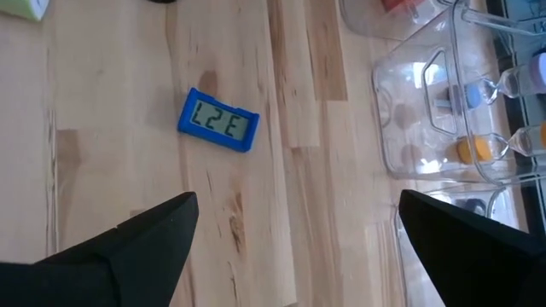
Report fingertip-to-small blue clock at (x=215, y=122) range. approximately 5.7in
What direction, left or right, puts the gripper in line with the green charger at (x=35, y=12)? left
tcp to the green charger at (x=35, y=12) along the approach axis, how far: approximately 4.4in
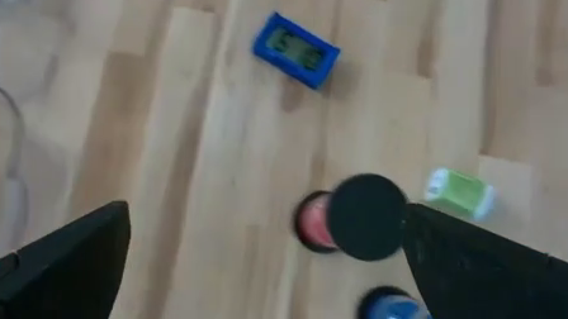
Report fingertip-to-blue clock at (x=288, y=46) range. approximately 9.6in
